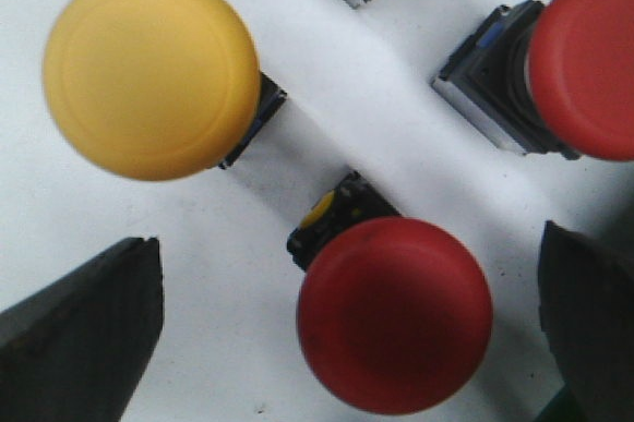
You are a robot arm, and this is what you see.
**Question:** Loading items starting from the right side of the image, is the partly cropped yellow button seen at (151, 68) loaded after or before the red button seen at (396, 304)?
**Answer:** After

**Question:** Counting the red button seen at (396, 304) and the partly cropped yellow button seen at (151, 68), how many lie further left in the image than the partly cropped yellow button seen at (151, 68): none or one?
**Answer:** None

